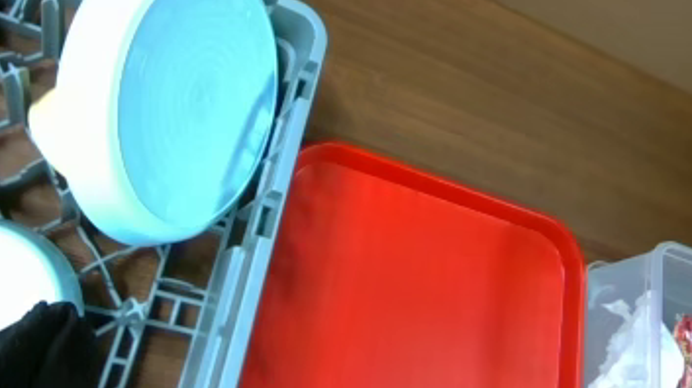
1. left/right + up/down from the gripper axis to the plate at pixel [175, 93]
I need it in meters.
0.125 meters left, then 0.074 meters down
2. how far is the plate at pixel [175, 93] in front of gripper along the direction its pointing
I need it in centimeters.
about 25.0 centimeters
